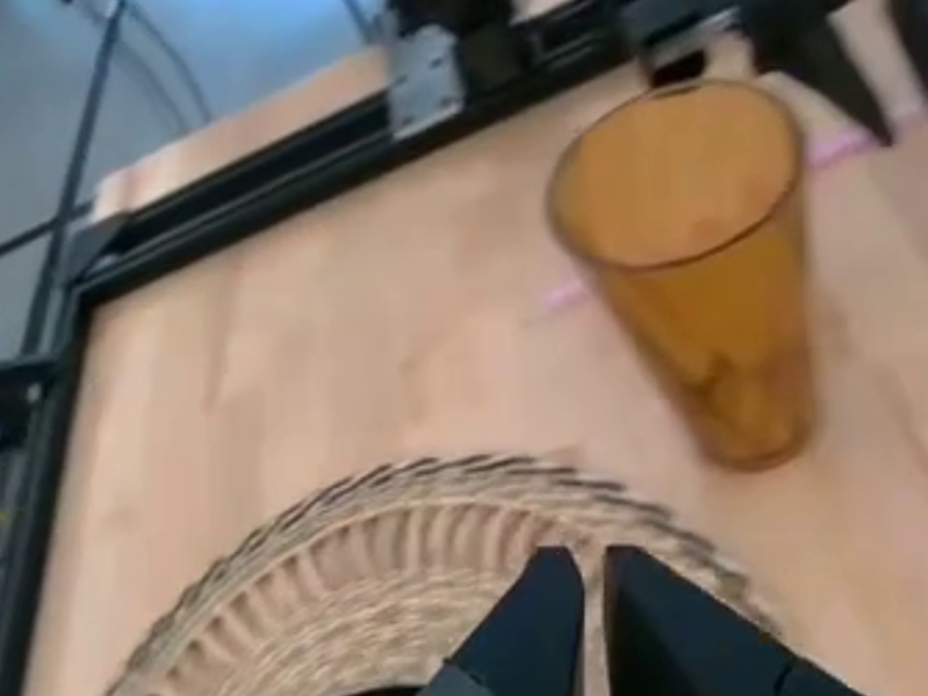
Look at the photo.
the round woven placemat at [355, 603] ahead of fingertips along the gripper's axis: 11.5 inches
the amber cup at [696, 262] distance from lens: 11.5 inches
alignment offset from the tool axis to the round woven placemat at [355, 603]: 3.3 inches left, 7.2 inches down
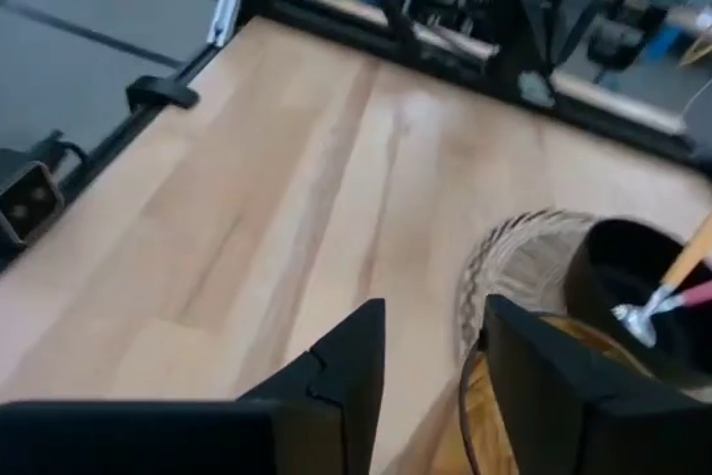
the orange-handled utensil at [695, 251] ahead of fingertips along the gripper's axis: 10.4 inches
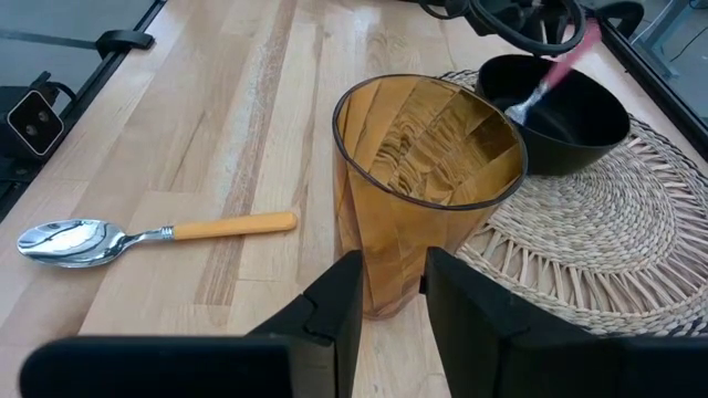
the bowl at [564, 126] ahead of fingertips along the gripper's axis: 13.1 inches
